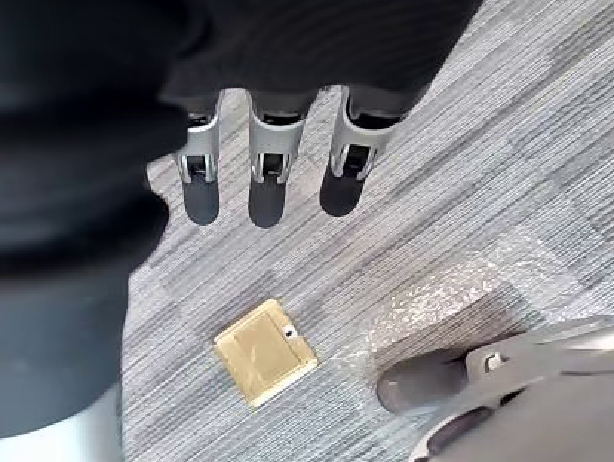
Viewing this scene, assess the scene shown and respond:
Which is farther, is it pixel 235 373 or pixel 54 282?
pixel 235 373

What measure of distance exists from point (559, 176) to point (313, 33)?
62.0 cm

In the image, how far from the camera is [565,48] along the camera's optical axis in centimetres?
63.5

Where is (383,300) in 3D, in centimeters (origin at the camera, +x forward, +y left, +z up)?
(59.5, -9.8, -9.2)

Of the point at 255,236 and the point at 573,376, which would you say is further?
the point at 255,236

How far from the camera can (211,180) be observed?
165mm

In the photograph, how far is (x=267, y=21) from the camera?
0.215 feet

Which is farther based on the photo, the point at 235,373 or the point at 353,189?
the point at 235,373

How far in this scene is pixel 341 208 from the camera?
0.18 m

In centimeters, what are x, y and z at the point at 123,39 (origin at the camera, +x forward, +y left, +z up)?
(4.7, 1.9, 2.0)

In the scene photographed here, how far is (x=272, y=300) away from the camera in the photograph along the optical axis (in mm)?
609

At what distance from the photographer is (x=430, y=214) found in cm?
61.0

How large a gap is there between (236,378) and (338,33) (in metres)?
0.58

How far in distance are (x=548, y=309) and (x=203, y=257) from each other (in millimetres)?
445

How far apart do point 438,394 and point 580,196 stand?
29.9 cm

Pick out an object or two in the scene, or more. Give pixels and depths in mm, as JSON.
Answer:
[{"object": "brass floor plate", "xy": [266, 355], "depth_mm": 597}]

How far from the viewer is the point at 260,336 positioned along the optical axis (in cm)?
60.2

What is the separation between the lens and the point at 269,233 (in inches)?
24.70
